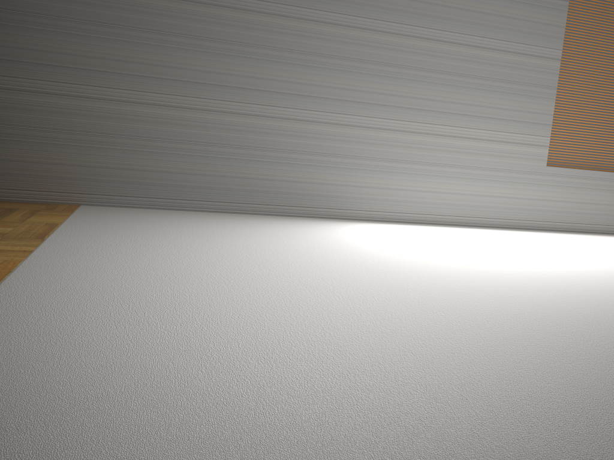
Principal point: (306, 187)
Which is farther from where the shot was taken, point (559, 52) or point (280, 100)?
point (559, 52)

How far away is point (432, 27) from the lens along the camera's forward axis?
4906 mm

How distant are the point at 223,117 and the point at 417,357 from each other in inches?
123

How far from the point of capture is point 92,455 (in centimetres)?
113

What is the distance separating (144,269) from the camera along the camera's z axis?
2.60m

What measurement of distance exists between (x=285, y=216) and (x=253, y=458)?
360 centimetres

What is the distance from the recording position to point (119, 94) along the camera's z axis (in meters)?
4.27

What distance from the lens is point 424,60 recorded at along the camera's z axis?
4926 millimetres

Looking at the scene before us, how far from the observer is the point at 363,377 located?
1630 millimetres

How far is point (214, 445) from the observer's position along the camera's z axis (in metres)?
1.20

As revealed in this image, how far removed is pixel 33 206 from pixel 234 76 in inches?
74.1

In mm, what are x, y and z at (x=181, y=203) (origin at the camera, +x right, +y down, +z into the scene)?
(-1066, 139, 4498)

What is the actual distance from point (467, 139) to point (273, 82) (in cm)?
198

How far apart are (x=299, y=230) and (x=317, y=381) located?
99.6 inches

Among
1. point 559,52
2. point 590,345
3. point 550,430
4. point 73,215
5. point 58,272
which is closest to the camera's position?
point 550,430

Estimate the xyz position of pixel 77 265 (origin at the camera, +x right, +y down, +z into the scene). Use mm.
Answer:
(-1103, 376, 2549)

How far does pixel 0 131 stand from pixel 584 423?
13.8 feet

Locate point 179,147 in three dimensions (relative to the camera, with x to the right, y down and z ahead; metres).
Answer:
(-1.07, -0.34, 4.44)

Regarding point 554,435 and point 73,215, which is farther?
point 73,215

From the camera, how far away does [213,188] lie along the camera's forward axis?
4.55 metres

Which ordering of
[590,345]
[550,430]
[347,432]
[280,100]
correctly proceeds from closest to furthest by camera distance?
[347,432] < [550,430] < [590,345] < [280,100]

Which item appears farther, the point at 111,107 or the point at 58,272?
the point at 111,107

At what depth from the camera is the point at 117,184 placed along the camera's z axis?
171 inches
